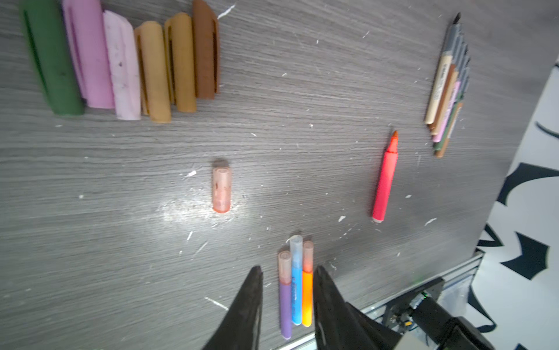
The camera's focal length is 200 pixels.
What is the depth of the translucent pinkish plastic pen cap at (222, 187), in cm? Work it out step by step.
Physical span: about 3.8 cm
Edges: (222, 167), (222, 213)
Span in pixels = 213 - 167 = 46 px
Depth = focal length * physical span / span in pixels = 200 * 3.8 / 46 = 16.5 cm
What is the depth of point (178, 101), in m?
0.137
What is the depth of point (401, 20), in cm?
21.2
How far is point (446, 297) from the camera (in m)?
0.517
